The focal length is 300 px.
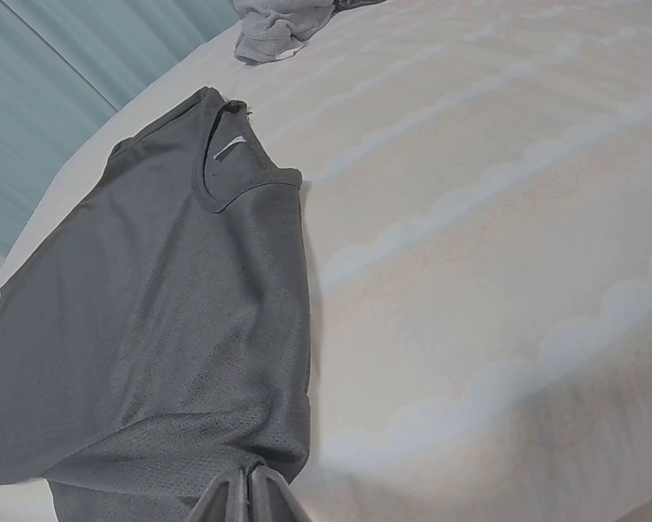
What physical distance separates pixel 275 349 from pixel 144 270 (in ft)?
0.446

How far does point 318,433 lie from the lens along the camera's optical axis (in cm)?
9.7

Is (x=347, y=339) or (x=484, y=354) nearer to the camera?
(x=484, y=354)

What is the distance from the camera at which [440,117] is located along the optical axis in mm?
186

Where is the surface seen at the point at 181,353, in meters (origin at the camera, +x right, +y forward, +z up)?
(-0.073, 0.138, -0.047)

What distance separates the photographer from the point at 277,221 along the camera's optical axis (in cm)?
16.0

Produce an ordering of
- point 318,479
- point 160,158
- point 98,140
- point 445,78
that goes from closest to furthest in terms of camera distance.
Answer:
point 318,479
point 445,78
point 160,158
point 98,140

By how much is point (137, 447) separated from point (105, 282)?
15.9 cm

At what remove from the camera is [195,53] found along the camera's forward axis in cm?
93.8

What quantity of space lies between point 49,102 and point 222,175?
1.792m

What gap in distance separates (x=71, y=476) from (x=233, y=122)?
1.072ft

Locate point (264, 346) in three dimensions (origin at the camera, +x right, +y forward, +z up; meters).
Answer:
(-0.025, 0.120, -0.035)

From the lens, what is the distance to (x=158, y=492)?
9.0 centimetres

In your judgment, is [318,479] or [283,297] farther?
[283,297]

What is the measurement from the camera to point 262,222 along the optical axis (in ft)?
0.524

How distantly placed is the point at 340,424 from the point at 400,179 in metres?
0.125

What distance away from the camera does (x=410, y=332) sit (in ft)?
0.369

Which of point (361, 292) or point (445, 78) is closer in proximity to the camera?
point (361, 292)

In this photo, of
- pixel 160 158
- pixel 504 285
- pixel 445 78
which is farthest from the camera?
pixel 160 158

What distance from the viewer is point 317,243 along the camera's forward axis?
15.7 centimetres

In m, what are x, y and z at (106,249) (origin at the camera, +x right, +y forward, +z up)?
(-0.204, 0.238, 0.019)

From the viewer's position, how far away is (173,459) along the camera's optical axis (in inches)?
3.80

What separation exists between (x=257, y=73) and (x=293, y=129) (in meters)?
0.212
